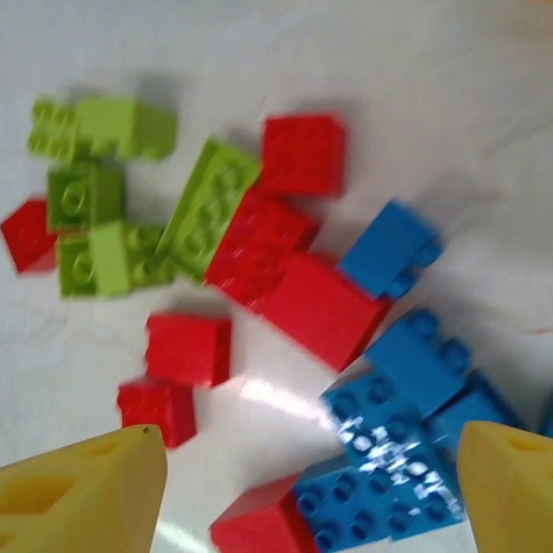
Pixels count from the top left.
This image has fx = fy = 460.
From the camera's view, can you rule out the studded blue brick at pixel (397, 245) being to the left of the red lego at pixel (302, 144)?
yes
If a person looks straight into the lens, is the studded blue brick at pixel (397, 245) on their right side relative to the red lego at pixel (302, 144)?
no
